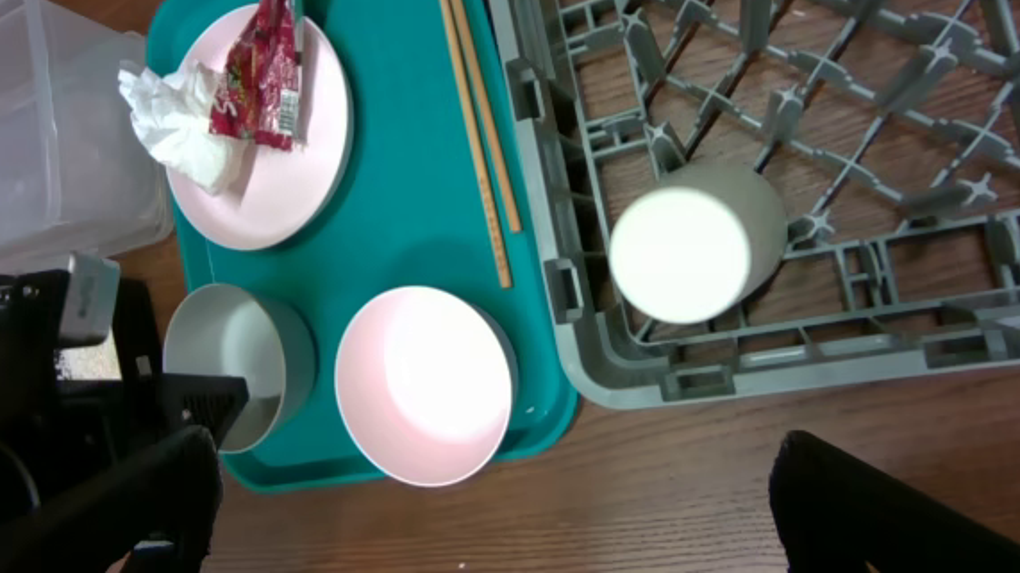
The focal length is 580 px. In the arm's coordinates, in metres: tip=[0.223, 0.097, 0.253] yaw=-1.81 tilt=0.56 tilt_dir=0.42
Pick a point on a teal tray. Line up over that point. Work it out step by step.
Teal tray: at (401, 215)
Going straight down, the gripper lands at: (658, 311)
Offset right in the picture ≈ -0.175 m
Offset up in the picture ≈ 0.060 m
Picture right, in the arm's axes = (cos(yaw), sin(yaw)) = (cos(-1.81), sin(-1.81)) = (-0.237, -0.972)
Picture up, in the arm's axes = (-sin(yaw), cos(yaw)) = (0.972, -0.237)
Move = offset right × picture right + offset up × picture up = -0.175 × (-0.237, -0.972) + 0.060 × (0.972, -0.237) = (0.100, 0.156) m
New position = tip + move = (0.223, 0.097) + (0.100, 0.156) = (0.323, 0.253) m
Distance to move = √(0.100² + 0.156²) = 0.185 m
Lined up before moving (within 0.02 m)? 0.185 ≥ 0.02, so no
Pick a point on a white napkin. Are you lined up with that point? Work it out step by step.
White napkin: at (170, 102)
Going straight down, the gripper lands at: (658, 311)
Offset right in the picture ≈ -0.351 m
Offset up in the picture ≈ 0.146 m
Picture right, in the arm's axes = (cos(yaw), sin(yaw)) = (cos(-1.81), sin(-1.81)) = (-0.237, -0.972)
Picture up, in the arm's axes = (-sin(yaw), cos(yaw)) = (0.972, -0.237)
Move = offset right × picture right + offset up × picture up = -0.351 × (-0.237, -0.972) + 0.146 × (0.972, -0.237) = (0.225, 0.307) m
New position = tip + move = (0.223, 0.097) + (0.225, 0.307) = (0.448, 0.404) m
Distance to move = √(0.225² + 0.307²) = 0.381 m
Lined up (within 0.02 m)? 0.381 ≥ 0.02, so no
